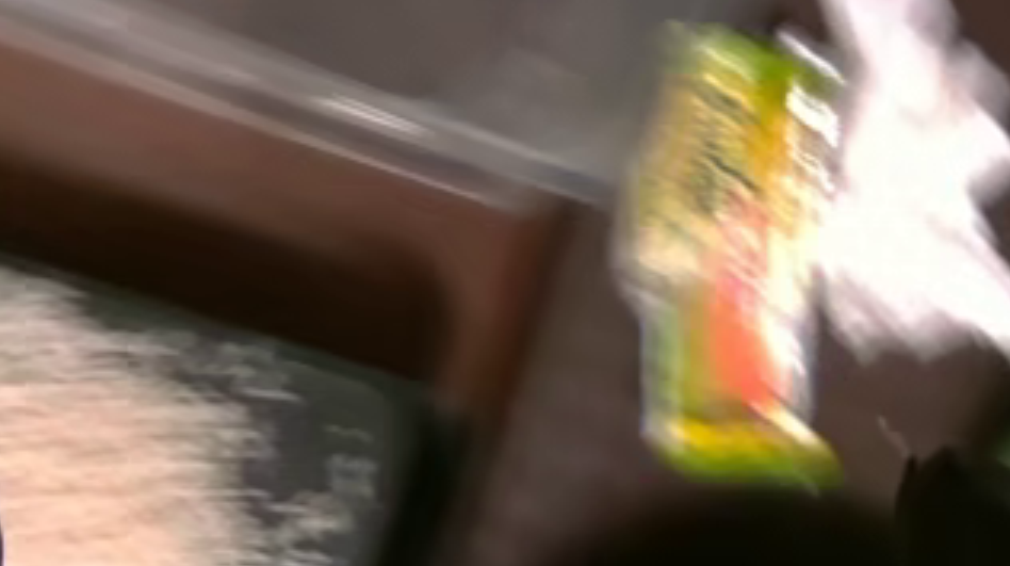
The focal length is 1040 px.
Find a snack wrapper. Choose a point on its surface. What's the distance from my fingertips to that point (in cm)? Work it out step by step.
Where the fingertips would meet: pixel (432, 507), depth ~ 9.5 cm
Snack wrapper: pixel (730, 190), depth ~ 31.6 cm
Forward = object depth - fingertip depth = 31.6 - 9.5 = 22.1 cm
Right of the fingertips ~ 8.8 cm
Down from the fingertips ~ -1.9 cm
Total distance = sqrt(forward**2 + right**2 + down**2) = sqrt(22.1**2 + 8.8**2 + (-1.9)**2) = 23.9 cm
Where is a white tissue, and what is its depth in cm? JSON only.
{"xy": [922, 286], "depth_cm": 31.6}
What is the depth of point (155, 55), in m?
0.292
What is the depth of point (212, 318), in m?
0.294
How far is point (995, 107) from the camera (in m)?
0.318
